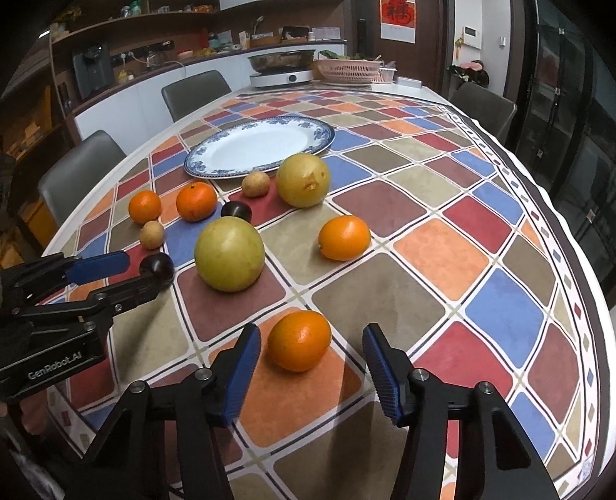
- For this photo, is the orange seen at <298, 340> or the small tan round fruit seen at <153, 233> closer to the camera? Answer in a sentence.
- Of the small tan round fruit seen at <153, 233> and the orange seen at <298, 340>, the one nearer the lens is the orange.
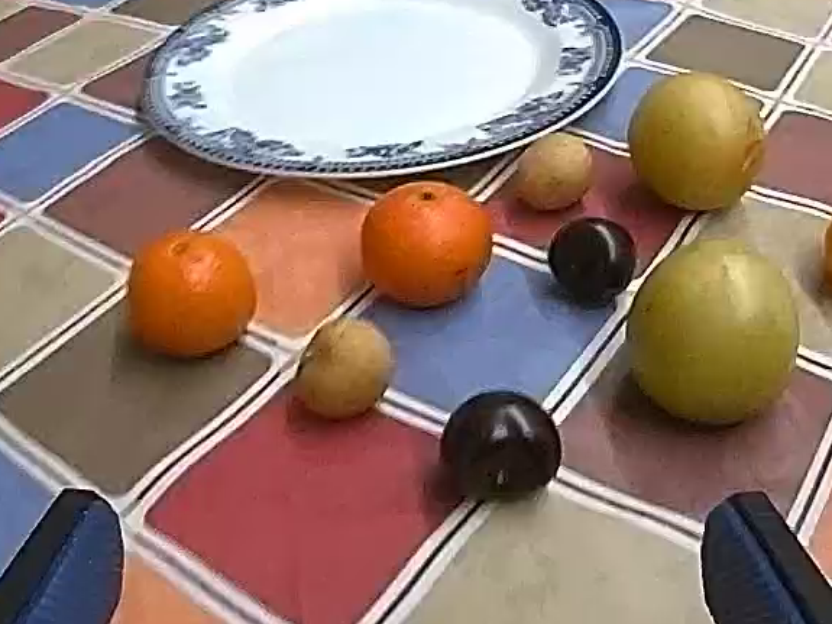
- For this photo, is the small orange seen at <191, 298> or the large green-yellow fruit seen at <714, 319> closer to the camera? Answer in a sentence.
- Of the large green-yellow fruit seen at <714, 319> and the small orange seen at <191, 298>, the one nearer the lens is the large green-yellow fruit.
